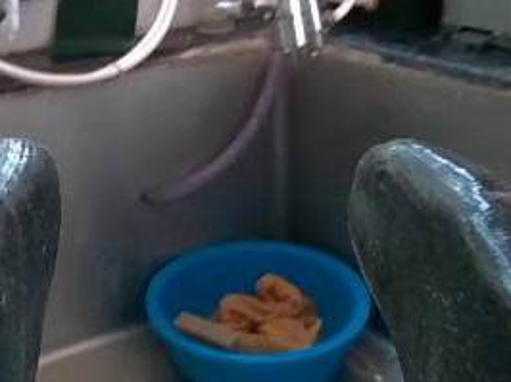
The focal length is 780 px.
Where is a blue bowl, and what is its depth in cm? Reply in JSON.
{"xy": [202, 275], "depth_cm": 61.7}
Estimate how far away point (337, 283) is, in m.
0.590
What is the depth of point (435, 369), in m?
0.079
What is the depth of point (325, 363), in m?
0.522
